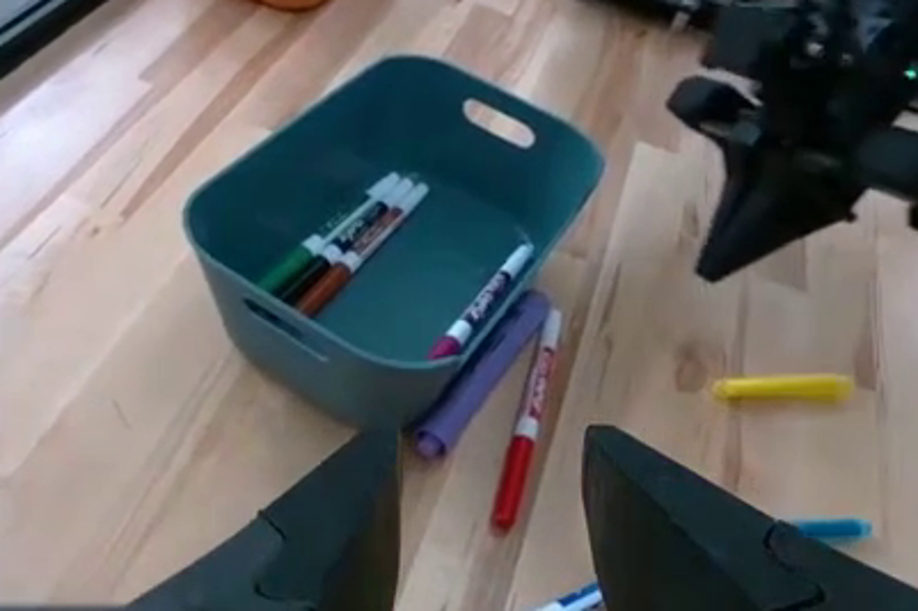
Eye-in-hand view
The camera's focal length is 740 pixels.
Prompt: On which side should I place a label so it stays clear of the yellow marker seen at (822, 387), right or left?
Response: left

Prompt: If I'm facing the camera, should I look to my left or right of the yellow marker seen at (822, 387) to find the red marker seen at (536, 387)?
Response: right

